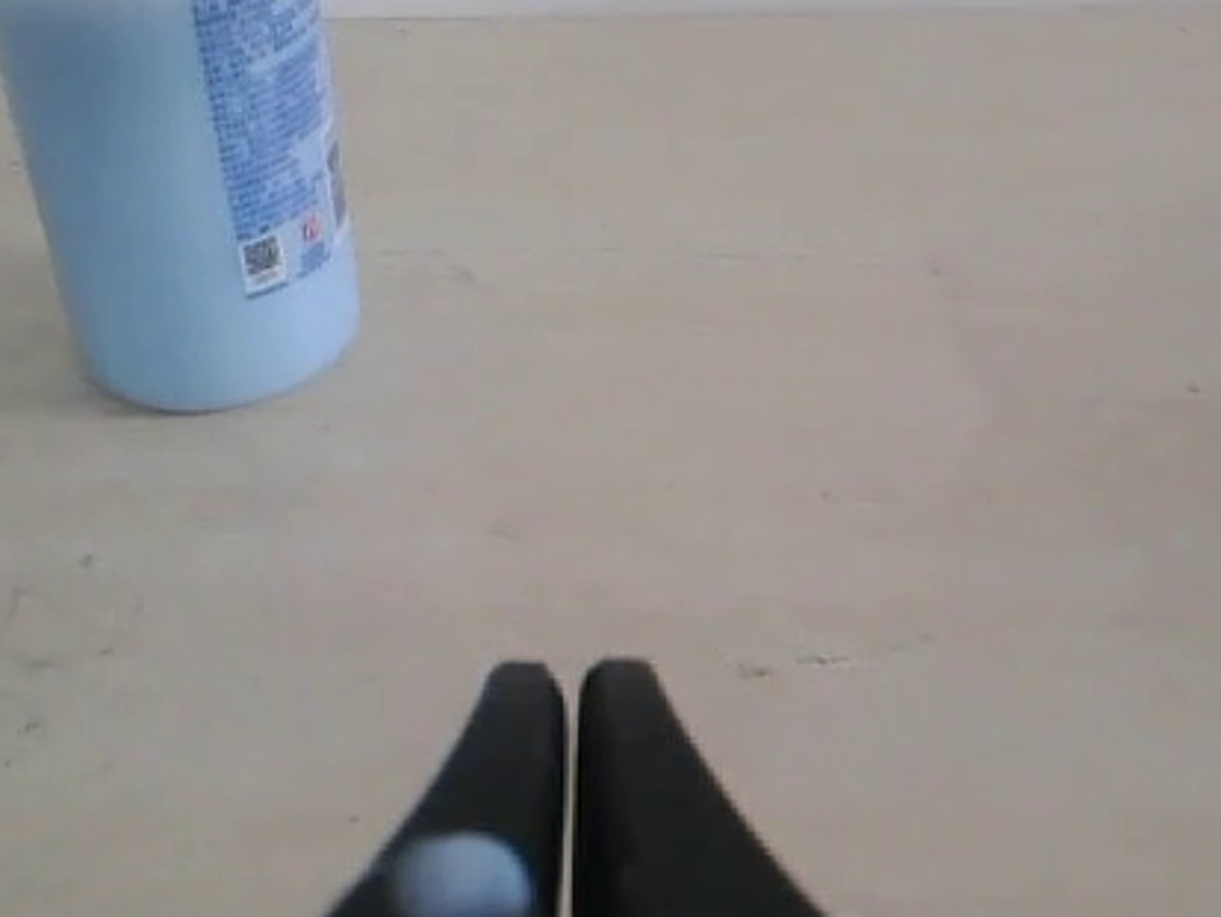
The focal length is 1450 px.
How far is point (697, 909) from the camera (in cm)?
8.0
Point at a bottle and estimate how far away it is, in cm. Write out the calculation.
Location: (199, 110)
Opposite edges: (3, 82), (327, 36)
Span in pixels = √((327 − 3)² + (82 − 36)²) = 327 px
Real span ≈ 8.2 cm
Depth = focal length × real span / span in pixels = 1450 × 8.2 / 327 = 36.4 cm
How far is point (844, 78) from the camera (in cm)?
59.7
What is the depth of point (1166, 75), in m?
0.594
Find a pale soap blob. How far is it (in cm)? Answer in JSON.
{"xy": [464, 883], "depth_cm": 8.2}
